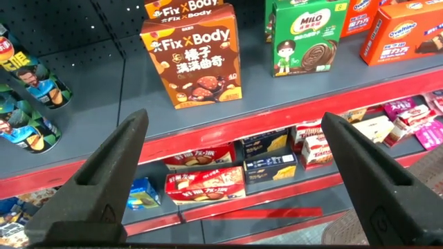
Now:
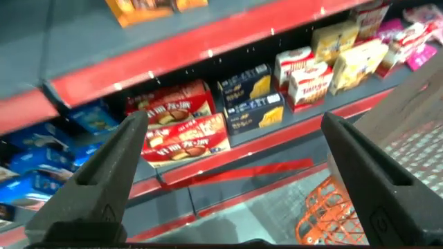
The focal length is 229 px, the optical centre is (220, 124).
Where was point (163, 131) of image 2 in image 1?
[190, 176]
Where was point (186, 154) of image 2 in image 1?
[206, 197]
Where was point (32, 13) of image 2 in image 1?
[109, 84]
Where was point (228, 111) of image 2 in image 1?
[247, 165]
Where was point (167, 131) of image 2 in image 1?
[193, 176]
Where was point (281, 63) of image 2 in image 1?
[297, 127]
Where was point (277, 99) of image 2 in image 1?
[291, 159]
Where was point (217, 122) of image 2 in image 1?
[237, 174]
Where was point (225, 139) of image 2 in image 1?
[242, 189]
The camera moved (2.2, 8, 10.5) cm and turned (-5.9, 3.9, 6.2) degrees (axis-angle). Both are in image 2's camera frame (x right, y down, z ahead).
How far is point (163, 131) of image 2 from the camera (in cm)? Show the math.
Same point in image 1: (190, 176)
Lens distortion: small
Without the rotation = (190, 176) rotated by (5.9, -3.9, -6.2) degrees = (179, 156)
Shift in y = 156 − 131 = 25 px
Pixels from centre = 156 − 124 = 32 px
Depth = (focal length × move down − pixels from centre × move ahead) / shift = (229 × 8 − 32 × 10.5) / 25 = (1832 − 336) / 25 = 1496 / 25 = 59.8 cm
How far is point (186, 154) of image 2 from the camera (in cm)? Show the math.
Same point in image 1: (206, 197)
Lens distortion: small
Without the rotation = (206, 197) rotated by (5.9, -3.9, -6.2) degrees = (197, 174)
Shift in y = 174 − 154 = 20 px
Pixels from centre = 174 − 124 = 50 px
Depth = (focal length × move down − pixels from centre × move ahead) / shift = (229 × 8 − 50 × 10.5) / 20 = (1832 − 525) / 20 = 1307 / 20 = 65.3 cm
